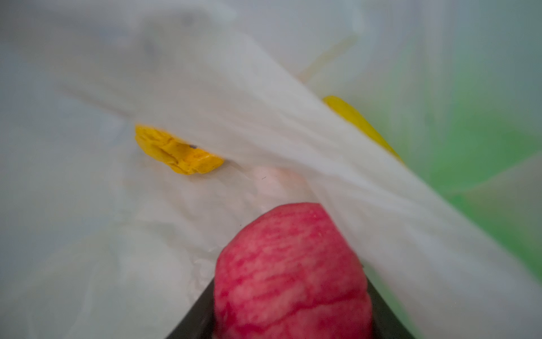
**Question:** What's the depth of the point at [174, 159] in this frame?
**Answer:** Around 13.9 centimeters

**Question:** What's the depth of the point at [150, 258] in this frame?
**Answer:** Around 13.9 centimeters

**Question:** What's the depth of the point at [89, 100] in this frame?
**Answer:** Around 19.6 centimeters

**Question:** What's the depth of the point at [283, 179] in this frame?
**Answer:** Around 16.3 centimeters

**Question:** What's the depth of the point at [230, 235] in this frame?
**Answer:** Around 14.6 centimeters

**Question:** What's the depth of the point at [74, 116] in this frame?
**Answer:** Around 18.8 centimeters

